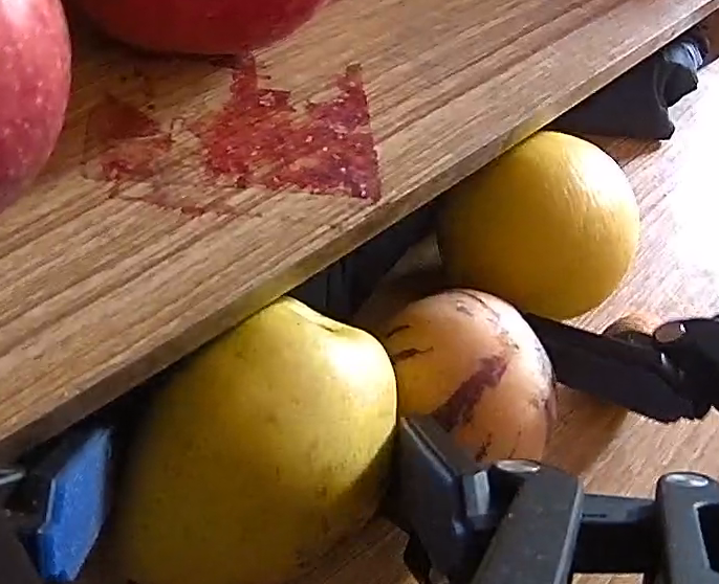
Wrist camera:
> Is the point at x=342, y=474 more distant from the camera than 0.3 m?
no
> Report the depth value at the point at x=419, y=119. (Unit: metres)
Roughly 0.174 m from the viewpoint.
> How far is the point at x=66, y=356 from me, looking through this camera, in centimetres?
Its depth is about 12.4 cm.
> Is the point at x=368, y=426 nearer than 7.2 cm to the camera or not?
no
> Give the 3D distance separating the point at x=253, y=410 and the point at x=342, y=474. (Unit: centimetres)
2.0 cm or so.
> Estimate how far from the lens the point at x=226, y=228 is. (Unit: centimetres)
It's 14.6 cm away.
